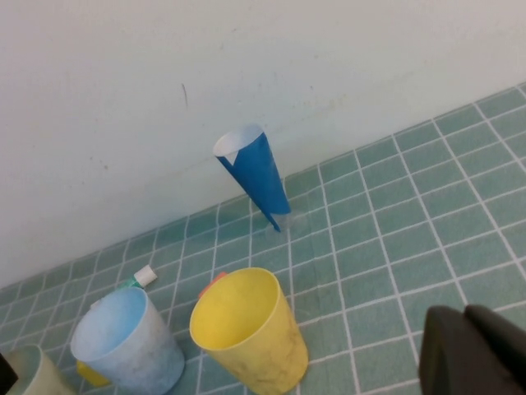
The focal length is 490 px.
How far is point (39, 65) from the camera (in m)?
0.558
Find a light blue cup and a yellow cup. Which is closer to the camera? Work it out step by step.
Light blue cup: at (121, 318), depth: about 48.7 cm
Yellow cup: at (243, 324), depth: about 42.3 cm
Comparison: 42.3 < 48.7
Closer to the camera: yellow cup
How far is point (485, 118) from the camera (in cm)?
54.5
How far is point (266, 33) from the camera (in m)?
0.535
